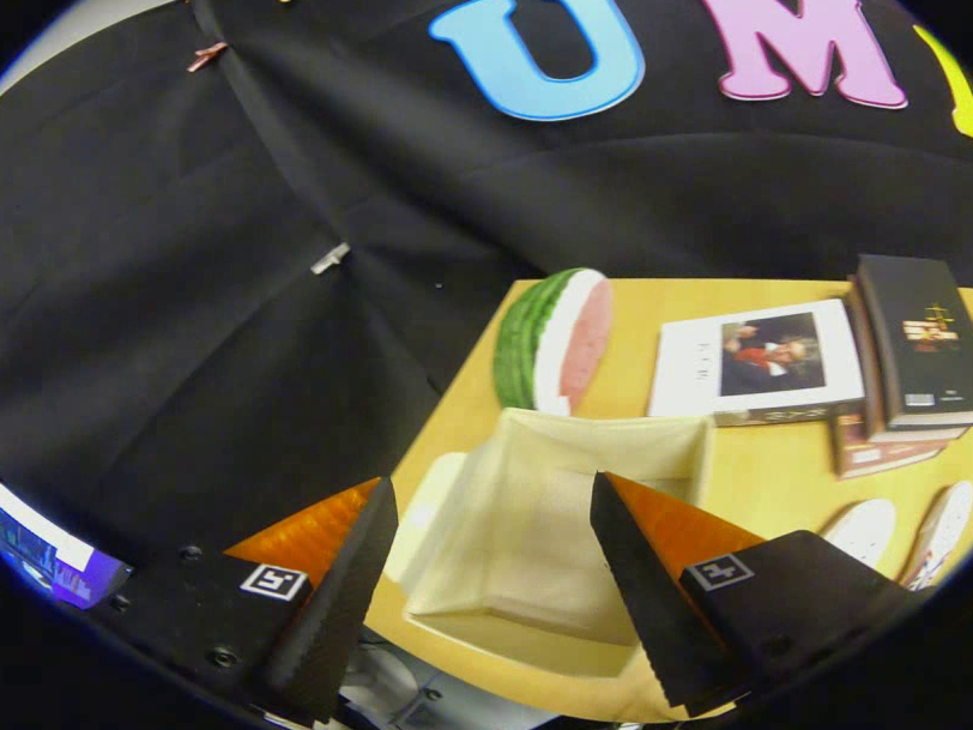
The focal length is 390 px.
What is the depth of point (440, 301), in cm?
113.5
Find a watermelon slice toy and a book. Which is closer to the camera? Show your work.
Watermelon slice toy: pixel (555, 330), depth ≈ 55.4 cm
Book: pixel (756, 366), depth ≈ 42.2 cm
Depths: 42.2 < 55.4
Answer: book
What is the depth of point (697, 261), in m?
0.739
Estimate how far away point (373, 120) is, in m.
0.712
